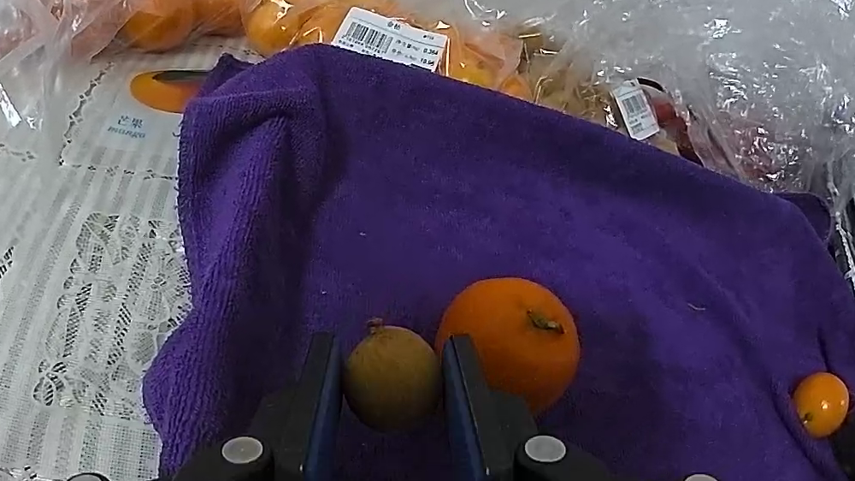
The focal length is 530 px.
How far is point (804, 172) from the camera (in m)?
0.298
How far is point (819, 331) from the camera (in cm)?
22.7
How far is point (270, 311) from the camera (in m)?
0.140
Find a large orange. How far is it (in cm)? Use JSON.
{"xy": [520, 326], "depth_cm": 13.5}
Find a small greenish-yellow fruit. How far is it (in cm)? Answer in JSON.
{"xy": [392, 372], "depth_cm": 10.7}
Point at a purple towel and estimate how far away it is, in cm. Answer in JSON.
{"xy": [349, 187], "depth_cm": 20.7}
